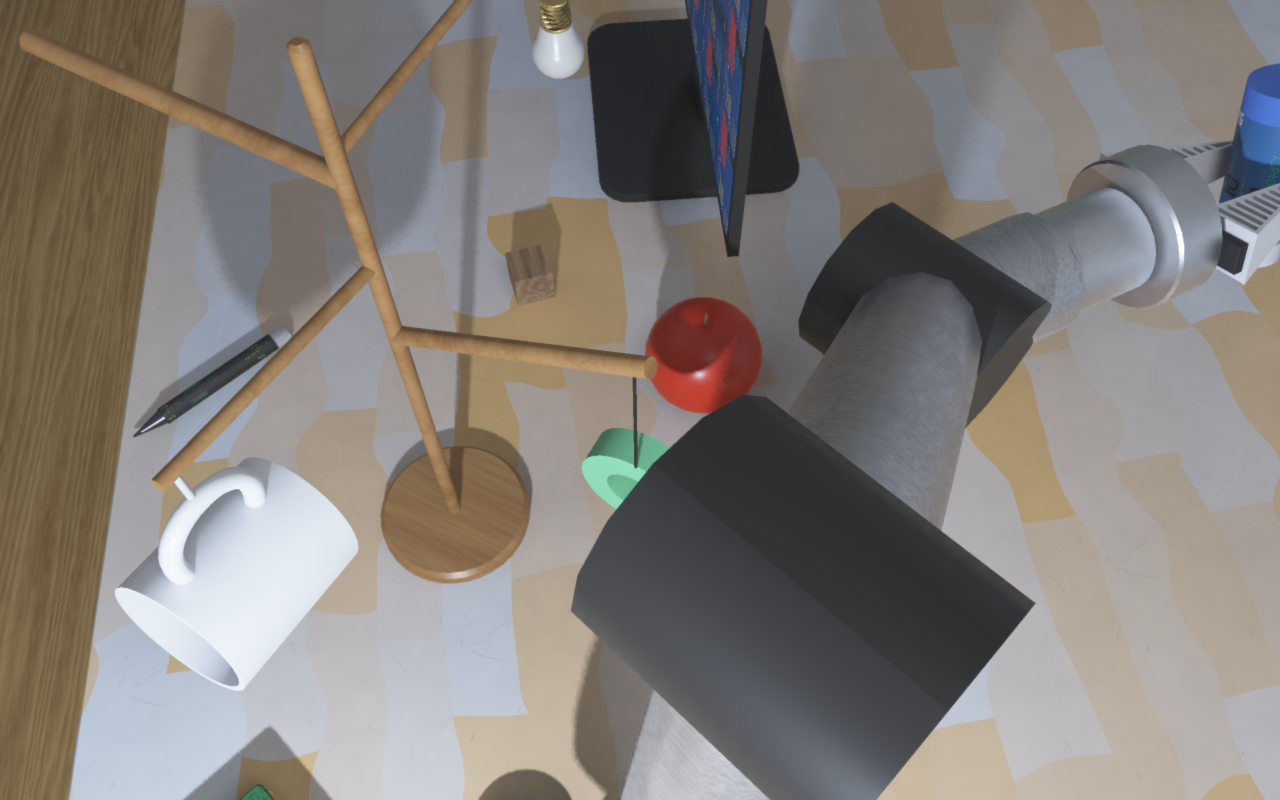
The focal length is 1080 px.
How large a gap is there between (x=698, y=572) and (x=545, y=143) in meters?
0.737

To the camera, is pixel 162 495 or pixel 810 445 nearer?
pixel 810 445

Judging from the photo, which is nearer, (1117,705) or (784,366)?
(1117,705)

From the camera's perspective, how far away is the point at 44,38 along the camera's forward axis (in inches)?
19.47

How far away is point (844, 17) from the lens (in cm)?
102.3

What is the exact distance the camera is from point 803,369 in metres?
0.809

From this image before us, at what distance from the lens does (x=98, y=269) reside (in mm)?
1892

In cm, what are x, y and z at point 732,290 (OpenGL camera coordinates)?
(7.3, 8.6, -84.9)

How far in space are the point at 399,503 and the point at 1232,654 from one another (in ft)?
1.818

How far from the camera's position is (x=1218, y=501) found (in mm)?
748

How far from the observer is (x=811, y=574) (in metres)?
0.248

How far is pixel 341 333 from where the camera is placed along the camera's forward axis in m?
0.828

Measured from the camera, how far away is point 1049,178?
911mm

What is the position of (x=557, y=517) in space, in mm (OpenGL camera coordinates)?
(-57, -81, -744)

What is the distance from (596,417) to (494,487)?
0.095 m

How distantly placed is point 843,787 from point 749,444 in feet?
0.271

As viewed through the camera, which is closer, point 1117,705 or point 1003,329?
point 1003,329
